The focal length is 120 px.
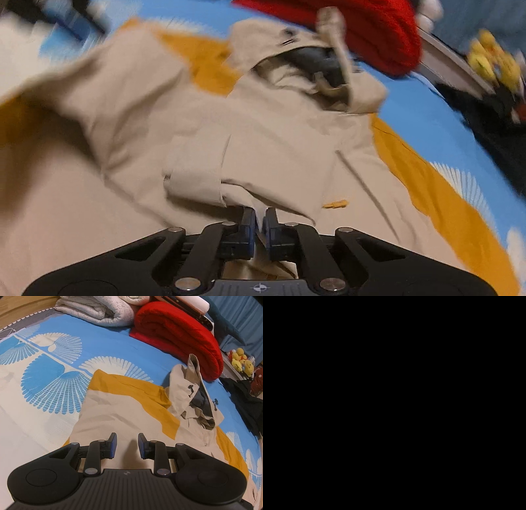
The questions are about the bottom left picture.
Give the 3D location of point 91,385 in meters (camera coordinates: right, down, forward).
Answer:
(-0.087, -0.050, 0.279)

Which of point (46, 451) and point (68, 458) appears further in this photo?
point (46, 451)

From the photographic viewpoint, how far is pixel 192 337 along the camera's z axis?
0.46 m

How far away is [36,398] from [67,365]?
5.56 inches

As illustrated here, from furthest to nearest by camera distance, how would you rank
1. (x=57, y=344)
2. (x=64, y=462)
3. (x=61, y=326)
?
(x=61, y=326), (x=57, y=344), (x=64, y=462)

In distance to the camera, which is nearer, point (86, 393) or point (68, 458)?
point (68, 458)

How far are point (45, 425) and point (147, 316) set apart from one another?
59.2 centimetres

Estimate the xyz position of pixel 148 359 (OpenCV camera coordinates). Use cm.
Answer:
(8.6, -20.1, 49.5)

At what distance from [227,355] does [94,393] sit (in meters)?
1.76

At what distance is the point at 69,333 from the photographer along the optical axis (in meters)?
0.42

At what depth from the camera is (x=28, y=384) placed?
0.790 feet

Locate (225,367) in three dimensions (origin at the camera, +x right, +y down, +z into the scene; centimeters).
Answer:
(97.4, -39.1, 90.2)

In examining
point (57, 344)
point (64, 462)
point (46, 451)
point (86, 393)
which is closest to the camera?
point (64, 462)

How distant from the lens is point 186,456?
0.244 ft

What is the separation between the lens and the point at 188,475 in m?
0.05

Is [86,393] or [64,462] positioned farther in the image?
[86,393]

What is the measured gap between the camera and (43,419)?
21.7 centimetres

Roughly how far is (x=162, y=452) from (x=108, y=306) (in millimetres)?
647

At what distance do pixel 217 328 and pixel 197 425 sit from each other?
27.50 inches

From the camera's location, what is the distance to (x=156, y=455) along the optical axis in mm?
82

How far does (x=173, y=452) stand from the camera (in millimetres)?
92

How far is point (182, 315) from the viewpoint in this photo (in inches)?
16.80

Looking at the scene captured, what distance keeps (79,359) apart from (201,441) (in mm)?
455
